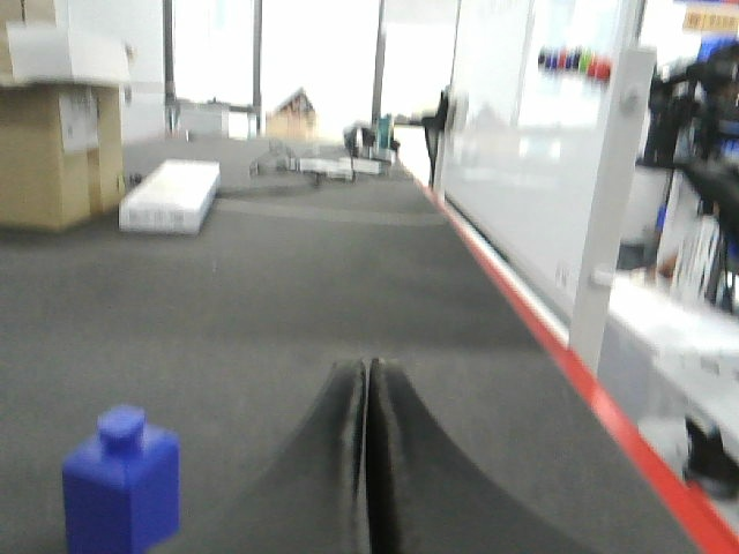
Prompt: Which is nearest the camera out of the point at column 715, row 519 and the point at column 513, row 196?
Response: Closer: the point at column 715, row 519

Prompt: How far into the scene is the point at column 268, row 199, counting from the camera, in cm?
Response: About 147.2 centimetres from the camera.

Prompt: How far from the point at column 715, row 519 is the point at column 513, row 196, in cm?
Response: They're about 70.5 centimetres apart.

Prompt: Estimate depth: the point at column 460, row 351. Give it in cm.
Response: The depth is 65.8 centimetres.

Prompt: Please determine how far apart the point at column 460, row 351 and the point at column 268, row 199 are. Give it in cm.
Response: It's about 93.1 centimetres.

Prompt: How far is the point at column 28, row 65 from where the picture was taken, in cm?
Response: Around 86.2 centimetres.

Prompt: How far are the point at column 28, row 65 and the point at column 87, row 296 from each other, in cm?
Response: roughly 39.6 centimetres

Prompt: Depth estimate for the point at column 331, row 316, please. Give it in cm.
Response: Estimated at 72.7 centimetres.

